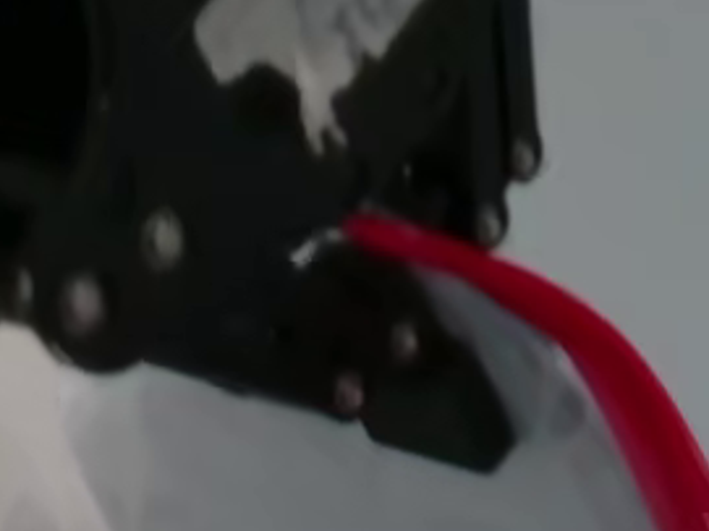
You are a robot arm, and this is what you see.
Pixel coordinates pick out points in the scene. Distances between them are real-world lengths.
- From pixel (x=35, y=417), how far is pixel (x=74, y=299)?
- Looks like 271 millimeters.
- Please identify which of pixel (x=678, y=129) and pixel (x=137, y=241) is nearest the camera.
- Going with pixel (x=137, y=241).
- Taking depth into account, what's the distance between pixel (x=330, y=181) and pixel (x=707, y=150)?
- roughly 343 millimeters
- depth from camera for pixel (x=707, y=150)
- Maybe 497 millimeters.
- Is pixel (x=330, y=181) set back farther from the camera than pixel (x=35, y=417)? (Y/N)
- N
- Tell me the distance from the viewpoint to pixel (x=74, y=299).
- Roughly 158 millimeters.
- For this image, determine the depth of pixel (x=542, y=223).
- Roughly 534 millimeters from the viewpoint.
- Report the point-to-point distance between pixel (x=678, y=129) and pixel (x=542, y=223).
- 58 millimeters
